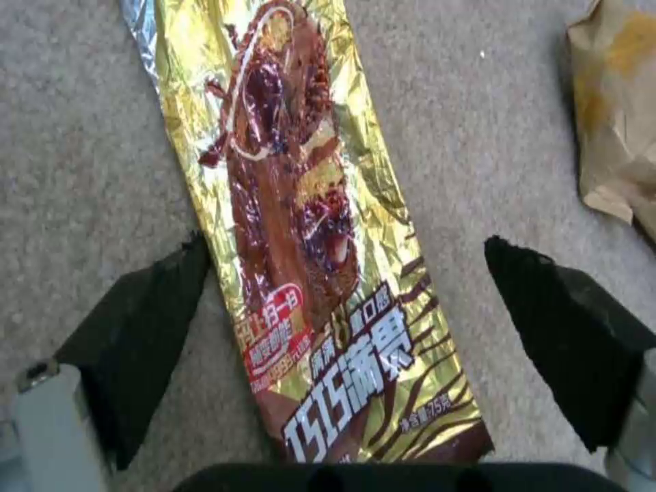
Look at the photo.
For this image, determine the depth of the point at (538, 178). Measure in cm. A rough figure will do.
~20 centimeters.
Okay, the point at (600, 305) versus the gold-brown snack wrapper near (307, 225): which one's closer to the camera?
The point at (600, 305).
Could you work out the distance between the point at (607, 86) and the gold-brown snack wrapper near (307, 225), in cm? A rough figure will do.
~20 centimeters.
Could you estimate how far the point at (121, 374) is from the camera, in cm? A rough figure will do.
~7 centimeters.
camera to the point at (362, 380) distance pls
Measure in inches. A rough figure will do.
~5 inches.
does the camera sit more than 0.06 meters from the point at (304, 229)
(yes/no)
Yes.
